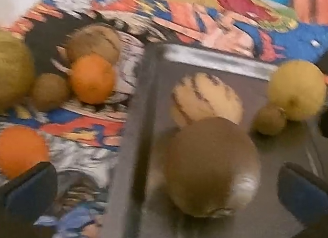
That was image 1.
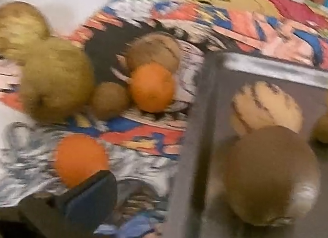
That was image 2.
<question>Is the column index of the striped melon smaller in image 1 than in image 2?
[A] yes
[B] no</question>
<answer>A</answer>
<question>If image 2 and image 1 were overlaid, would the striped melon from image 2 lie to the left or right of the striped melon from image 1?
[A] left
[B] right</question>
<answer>B</answer>
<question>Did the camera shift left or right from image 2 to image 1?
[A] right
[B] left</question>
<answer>A</answer>
